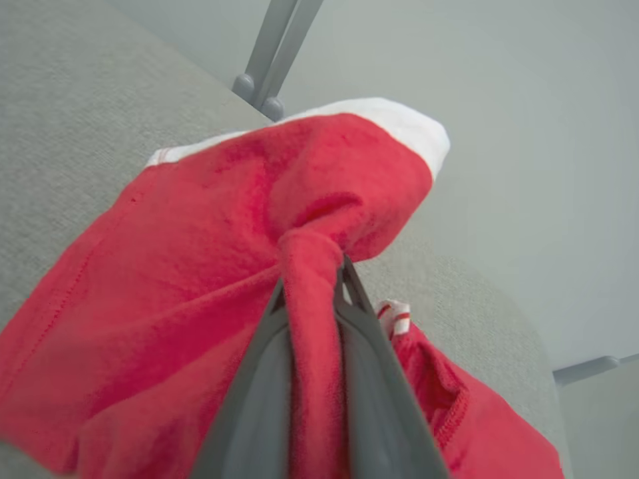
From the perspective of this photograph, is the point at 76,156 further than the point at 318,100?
No

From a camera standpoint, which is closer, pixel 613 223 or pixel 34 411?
pixel 34 411

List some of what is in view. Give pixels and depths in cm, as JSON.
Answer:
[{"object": "garment", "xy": [200, 285], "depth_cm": 11.5}]

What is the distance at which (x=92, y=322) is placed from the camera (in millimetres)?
120

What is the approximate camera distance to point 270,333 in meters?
0.072

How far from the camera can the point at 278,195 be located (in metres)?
0.111

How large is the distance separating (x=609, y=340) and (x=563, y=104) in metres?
0.558

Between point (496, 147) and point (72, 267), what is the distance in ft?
1.988

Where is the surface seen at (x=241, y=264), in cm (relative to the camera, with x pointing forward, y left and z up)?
(11.2, 2.7, -0.9)

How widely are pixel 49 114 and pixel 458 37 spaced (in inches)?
20.29

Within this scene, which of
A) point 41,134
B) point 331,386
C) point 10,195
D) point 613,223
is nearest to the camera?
point 331,386

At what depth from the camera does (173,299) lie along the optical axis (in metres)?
0.116

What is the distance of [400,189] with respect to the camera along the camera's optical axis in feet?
0.341

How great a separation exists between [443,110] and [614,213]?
339 mm

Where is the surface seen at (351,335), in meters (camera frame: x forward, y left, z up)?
(0.073, -0.007, -0.021)

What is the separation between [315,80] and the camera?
22.89 inches

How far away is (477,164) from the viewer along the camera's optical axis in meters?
0.583

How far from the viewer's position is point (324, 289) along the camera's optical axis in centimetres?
8.0
